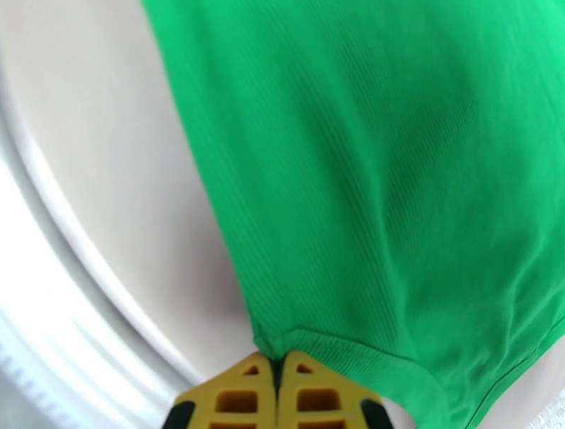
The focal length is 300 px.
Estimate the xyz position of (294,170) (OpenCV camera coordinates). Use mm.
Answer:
(4, -13, 90)

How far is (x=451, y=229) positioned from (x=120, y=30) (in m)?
0.142

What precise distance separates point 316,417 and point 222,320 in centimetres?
6.0

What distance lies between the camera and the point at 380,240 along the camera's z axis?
0.323 ft

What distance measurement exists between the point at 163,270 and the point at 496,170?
5.42 inches

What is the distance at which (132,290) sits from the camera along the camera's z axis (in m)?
0.100

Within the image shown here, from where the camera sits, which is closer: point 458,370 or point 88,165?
point 88,165

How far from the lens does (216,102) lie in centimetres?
8.3

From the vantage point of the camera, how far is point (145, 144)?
8.6 cm

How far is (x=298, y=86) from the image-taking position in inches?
3.28

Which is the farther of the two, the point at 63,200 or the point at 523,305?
the point at 523,305

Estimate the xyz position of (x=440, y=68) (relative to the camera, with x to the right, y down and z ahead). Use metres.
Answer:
(0.058, -0.054, 0.088)

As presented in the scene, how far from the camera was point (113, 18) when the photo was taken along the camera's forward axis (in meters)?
0.071

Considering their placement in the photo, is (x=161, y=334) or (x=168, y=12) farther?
(x=161, y=334)

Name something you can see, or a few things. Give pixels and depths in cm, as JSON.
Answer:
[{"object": "bunched green hem", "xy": [318, 340], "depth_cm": 10.5}]

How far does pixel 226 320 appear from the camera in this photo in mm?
107

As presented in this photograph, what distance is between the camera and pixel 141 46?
0.076 metres

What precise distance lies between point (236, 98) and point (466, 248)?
0.107 m
